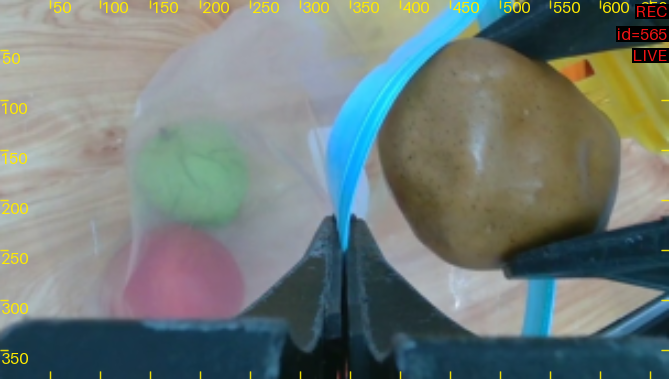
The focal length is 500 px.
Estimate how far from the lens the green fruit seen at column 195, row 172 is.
34.7 centimeters.
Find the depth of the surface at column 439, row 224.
13.7 centimeters.
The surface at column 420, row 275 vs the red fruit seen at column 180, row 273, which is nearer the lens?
The red fruit seen at column 180, row 273.
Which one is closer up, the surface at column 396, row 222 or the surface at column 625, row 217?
The surface at column 396, row 222.
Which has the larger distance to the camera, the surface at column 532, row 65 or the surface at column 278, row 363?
The surface at column 532, row 65.
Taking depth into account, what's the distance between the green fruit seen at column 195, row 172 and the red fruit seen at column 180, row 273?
7.0 centimeters.
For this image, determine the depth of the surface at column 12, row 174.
32.7 centimeters.
